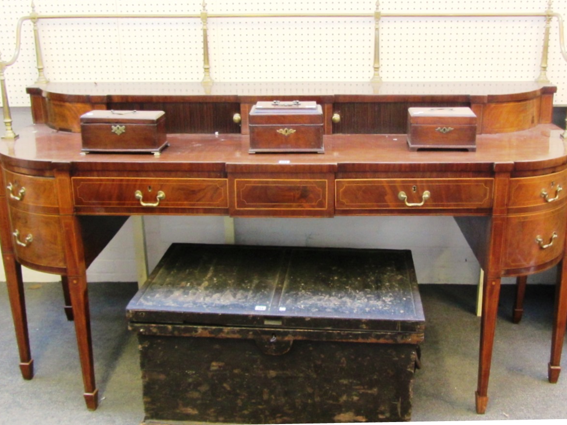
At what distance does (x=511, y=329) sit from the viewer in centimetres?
324

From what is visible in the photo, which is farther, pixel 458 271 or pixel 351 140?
pixel 458 271

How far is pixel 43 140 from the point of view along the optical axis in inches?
106

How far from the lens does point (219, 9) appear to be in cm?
316

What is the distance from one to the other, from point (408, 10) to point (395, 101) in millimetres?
635

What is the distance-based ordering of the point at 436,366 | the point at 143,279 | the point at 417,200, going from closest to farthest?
the point at 417,200 < the point at 436,366 < the point at 143,279

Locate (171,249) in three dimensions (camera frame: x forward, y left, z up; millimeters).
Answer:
(2968, 526, -172)

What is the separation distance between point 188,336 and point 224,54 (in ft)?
4.92

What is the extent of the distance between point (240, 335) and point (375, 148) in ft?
3.01

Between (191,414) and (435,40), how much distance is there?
2124 mm

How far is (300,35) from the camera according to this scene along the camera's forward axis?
3176 millimetres

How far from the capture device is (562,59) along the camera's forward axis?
317cm

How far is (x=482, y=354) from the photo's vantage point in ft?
8.41

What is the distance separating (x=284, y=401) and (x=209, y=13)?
6.26 feet

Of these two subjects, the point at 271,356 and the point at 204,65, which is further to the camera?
the point at 204,65

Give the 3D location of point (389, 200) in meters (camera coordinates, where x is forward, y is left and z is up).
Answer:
(2.35, -0.40, 0.04)

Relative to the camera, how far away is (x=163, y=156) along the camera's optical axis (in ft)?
8.06

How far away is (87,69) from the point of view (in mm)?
3275

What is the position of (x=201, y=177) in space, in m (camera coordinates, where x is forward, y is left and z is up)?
(2.37, 0.31, 0.13)

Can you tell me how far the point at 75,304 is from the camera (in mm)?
2553

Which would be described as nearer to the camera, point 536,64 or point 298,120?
point 298,120

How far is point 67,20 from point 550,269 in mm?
2954

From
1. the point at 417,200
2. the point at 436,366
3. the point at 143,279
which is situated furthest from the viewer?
the point at 143,279
